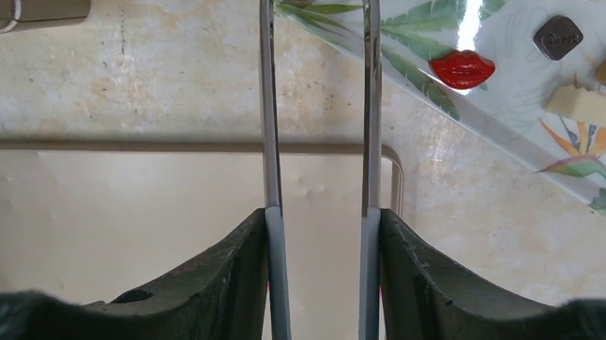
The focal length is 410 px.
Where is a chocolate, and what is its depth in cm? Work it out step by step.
Location: (558, 36)
Endpoints: (545, 23), (570, 51)
Apparent span = √((570 − 545)² + (51 − 23)²) = 38 px
True span ≈ 2.0 cm
Depth = focal length × true span ÷ apparent span = 410 × 2.0 ÷ 38 = 21.6 cm
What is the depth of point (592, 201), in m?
0.23
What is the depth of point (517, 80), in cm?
21.9
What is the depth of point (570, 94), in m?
0.20
